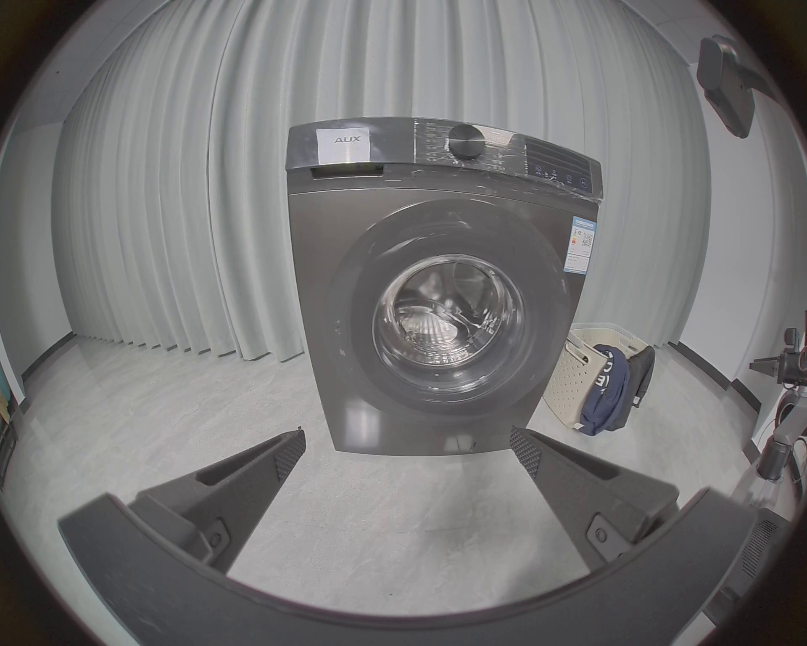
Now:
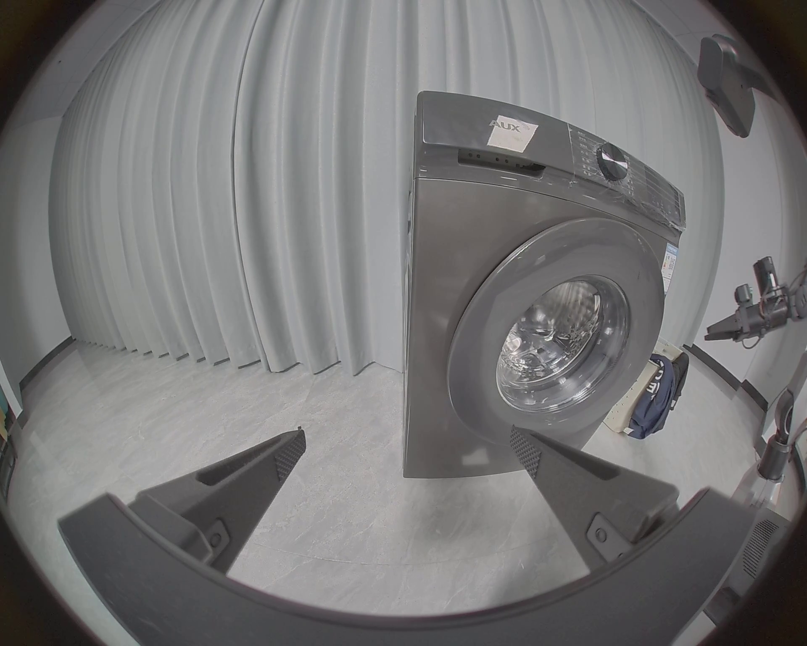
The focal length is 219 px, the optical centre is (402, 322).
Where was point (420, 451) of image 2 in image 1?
[339, 423]
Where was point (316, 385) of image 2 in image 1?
[281, 371]
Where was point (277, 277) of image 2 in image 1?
[247, 275]
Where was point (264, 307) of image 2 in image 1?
[236, 301]
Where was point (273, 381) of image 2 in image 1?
[246, 368]
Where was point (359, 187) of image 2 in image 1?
hidden
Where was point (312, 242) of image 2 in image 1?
[274, 244]
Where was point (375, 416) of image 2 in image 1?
hidden
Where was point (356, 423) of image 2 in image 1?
[307, 403]
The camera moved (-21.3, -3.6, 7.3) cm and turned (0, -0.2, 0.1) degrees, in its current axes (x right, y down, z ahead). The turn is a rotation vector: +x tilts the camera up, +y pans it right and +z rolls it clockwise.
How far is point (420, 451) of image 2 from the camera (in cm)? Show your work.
Match in image 1: (339, 423)
Lens distortion: too large to triangulate
Depth ≈ 48.0 cm
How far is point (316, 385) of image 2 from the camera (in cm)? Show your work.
Match in image 1: (281, 371)
Lens distortion: too large to triangulate
Depth ≈ 91.7 cm
